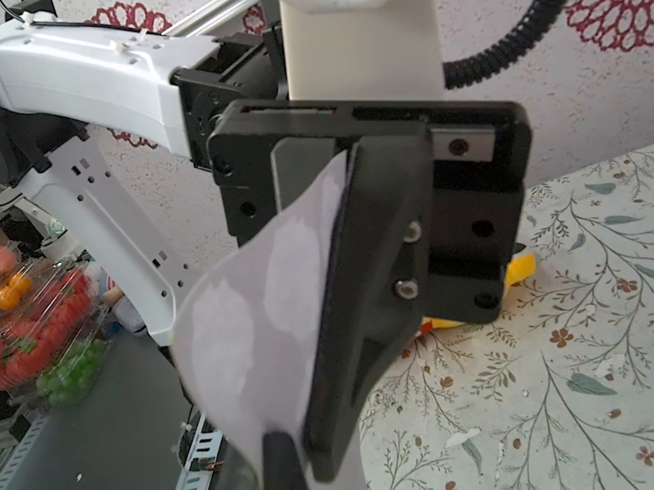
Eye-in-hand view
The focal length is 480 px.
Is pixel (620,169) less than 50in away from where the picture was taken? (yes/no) yes
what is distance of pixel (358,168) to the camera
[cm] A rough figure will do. around 12cm
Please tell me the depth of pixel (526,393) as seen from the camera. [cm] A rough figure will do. around 44cm
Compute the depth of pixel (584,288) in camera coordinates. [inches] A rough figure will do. around 19in
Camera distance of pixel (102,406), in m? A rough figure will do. around 0.70m
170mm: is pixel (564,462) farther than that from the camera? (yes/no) yes
